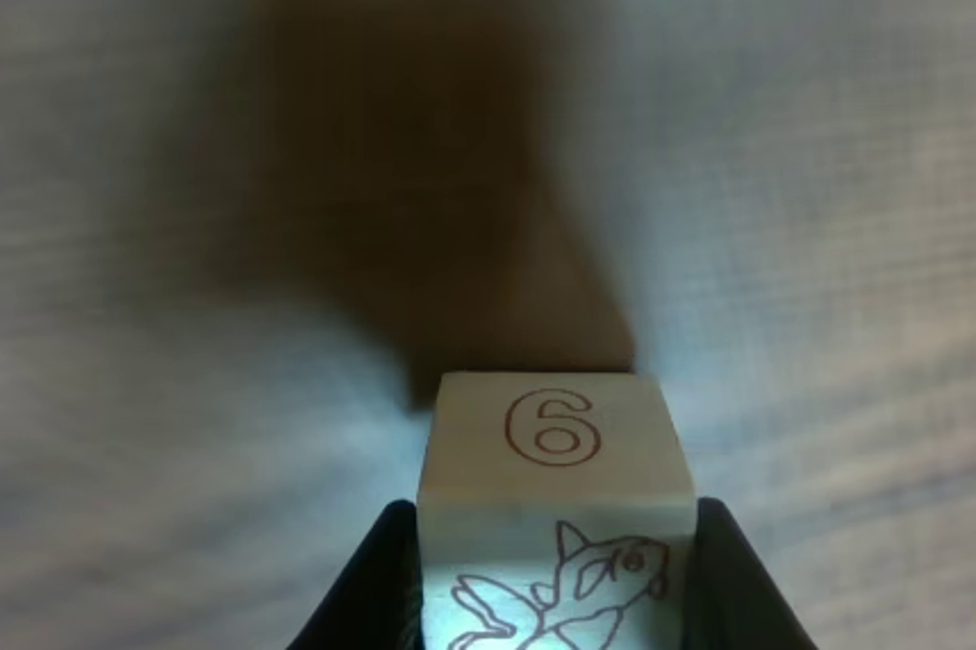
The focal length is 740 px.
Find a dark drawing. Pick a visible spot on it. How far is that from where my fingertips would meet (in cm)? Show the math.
Where the fingertips would meet: at (534, 545), depth ~ 9.5 cm
Dark drawing: at (567, 610), depth ~ 8.5 cm
Forward = object depth - fingertip depth = 8.5 - 9.5 = -1.0 cm
Right of the fingertips ~ 0.4 cm
Down from the fingertips ~ 0.4 cm
Distance = sqrt(forward**2 + right**2 + down**2) = sqrt((-1.0)**2 + 0.4**2 + 0.4**2) = 1.1 cm
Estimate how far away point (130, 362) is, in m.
0.098
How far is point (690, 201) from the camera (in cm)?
9.8
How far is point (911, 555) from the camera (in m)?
0.131
